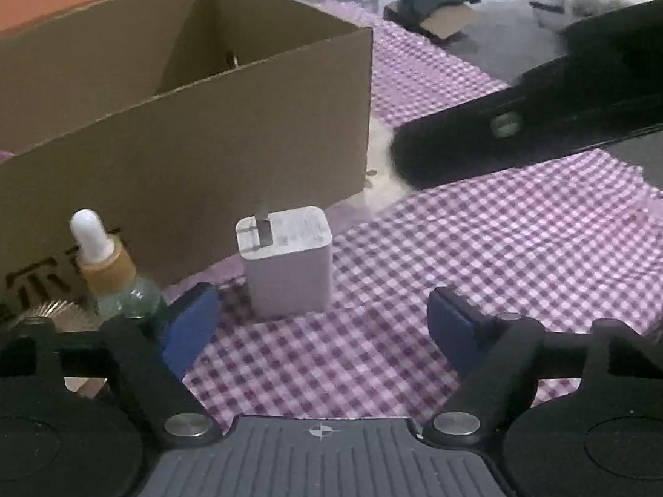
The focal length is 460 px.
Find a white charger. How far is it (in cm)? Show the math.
Location: (287, 268)
Edges: (244, 271), (332, 255)
Size in pixels = √((332 - 244)² + (271 - 255)²) = 89 px
Actual size ≈ 4.1 cm
Depth = focal length × actual size / size in pixels = 460 × 4.1 / 89 = 21.2 cm
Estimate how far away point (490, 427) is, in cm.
6.1
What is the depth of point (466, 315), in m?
0.117
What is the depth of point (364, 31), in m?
0.232
